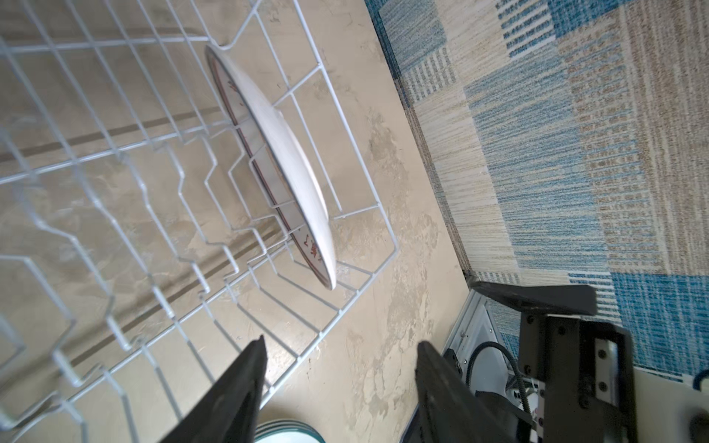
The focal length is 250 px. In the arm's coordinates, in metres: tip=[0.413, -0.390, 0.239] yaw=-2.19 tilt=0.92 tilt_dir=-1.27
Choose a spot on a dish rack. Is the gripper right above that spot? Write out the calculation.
Dish rack: pixel (195, 133)
Spot straight below the gripper: (215, 305)
Error right in the picture ≈ -0.037 m
Error up in the picture ≈ 0.168 m
Picture right, in the arm's axes = (cos(yaw), sin(yaw)) = (cos(-2.19), sin(-2.19)) = (-0.580, -0.814)
Picture up, in the arm's axes = (-sin(yaw), cos(yaw)) = (0.814, -0.580)
Move = error right × picture right + error up × picture up = -0.037 × (-0.580, -0.814) + 0.168 × (0.814, -0.580) = (0.158, -0.067) m
Goal = tip + move = (0.413, -0.390) + (0.158, -0.067) = (0.571, -0.457) m
Distance to move = √(0.158² + (-0.067)²) = 0.172 m
Lined up (within 0.02 m)? 0.172 ≥ 0.02, so no
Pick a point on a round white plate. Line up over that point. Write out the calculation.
Round white plate: pixel (245, 100)
Spot straight below the gripper: (215, 305)
Error right in the picture ≈ -0.033 m, ignoring height (the point only appears right of the landing spot because of the viewpoint)
Error up in the picture ≈ 0.110 m
Picture right, in the arm's axes = (cos(yaw), sin(yaw)) = (cos(-2.19), sin(-2.19)) = (-0.580, -0.814)
Picture up, in the arm's axes = (-sin(yaw), cos(yaw)) = (0.814, -0.580)
Move = error right × picture right + error up × picture up = -0.033 × (-0.580, -0.814) + 0.110 × (0.814, -0.580) = (0.109, -0.037) m
Goal = tip + move = (0.413, -0.390) + (0.109, -0.037) = (0.522, -0.427) m
Distance to move = √(0.109² + (-0.037)²) = 0.115 m
Lined up already (within 0.02 m)? 0.115 ≥ 0.02, so no
